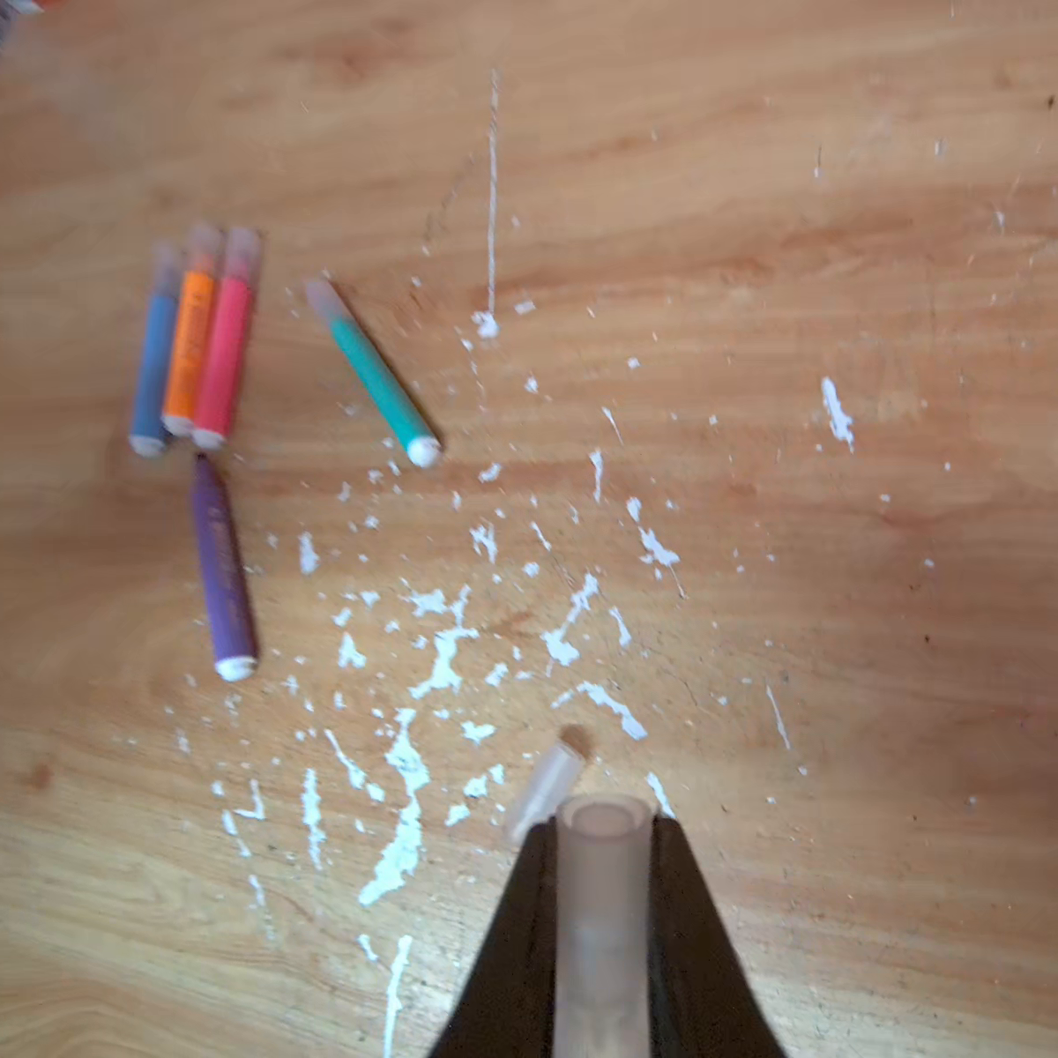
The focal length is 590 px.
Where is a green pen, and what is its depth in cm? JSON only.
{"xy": [415, 435], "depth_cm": 28.0}
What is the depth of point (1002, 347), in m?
0.232
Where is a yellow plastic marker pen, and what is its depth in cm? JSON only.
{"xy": [204, 236], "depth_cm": 37.8}
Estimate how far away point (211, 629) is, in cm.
28.0
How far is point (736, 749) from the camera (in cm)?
21.7
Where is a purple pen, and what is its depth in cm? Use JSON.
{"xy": [215, 531], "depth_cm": 30.1}
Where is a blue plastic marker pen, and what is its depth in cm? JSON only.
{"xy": [151, 435], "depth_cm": 33.5}
